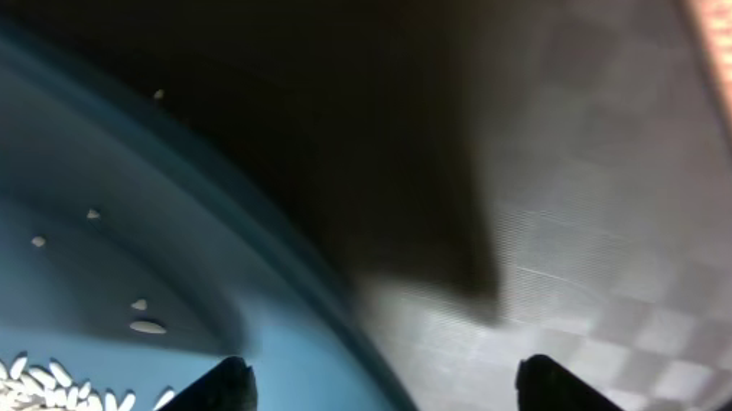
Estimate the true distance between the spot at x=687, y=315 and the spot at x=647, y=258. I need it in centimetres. 2.0 cm
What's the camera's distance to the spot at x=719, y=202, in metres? 0.095 m
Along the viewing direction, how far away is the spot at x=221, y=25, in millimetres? 81 mm
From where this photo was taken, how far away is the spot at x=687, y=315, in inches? 4.1 in
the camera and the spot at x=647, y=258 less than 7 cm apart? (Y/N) N
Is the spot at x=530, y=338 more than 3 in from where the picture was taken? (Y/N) Y
